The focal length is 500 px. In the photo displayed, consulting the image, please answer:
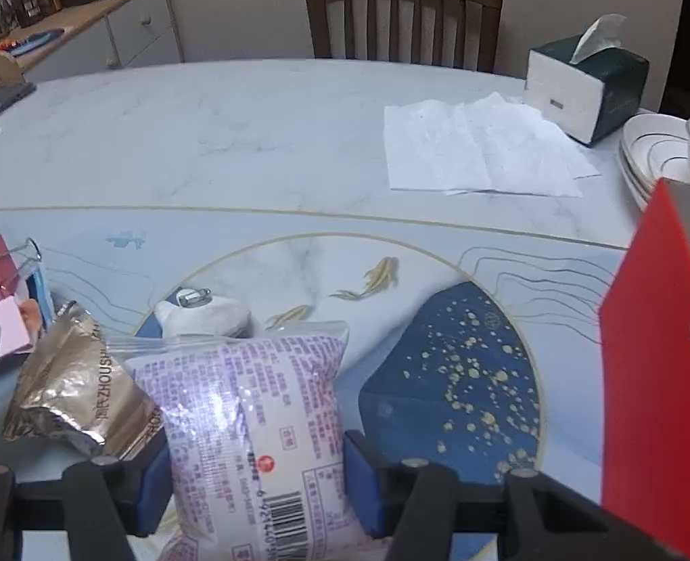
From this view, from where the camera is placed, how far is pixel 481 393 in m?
0.269

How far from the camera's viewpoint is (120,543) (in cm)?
6.0

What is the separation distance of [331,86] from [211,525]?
49.9cm

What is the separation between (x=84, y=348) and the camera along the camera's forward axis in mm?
246

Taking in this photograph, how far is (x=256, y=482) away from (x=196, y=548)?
0.025 meters

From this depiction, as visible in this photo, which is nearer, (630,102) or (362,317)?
(362,317)

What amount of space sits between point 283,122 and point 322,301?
0.776 ft

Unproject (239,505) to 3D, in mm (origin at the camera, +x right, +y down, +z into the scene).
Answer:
(-26, 58, 119)

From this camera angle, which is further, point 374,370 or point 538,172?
point 538,172

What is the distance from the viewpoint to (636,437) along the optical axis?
0.674ft

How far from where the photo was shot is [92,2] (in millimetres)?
912

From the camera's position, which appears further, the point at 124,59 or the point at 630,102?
the point at 124,59

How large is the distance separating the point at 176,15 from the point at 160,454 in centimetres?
132.7

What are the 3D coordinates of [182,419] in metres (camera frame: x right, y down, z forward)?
(-0.043, 0.037, 0.126)

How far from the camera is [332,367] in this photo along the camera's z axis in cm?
14.9

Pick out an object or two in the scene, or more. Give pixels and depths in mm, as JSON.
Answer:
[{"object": "red box", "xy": [670, 395], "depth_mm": 182}, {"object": "foil packet", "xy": [78, 395], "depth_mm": 221}, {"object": "purple-printed bread bag", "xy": [254, 422], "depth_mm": 128}]

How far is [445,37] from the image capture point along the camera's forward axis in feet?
3.558

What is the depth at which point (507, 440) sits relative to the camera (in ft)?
0.814
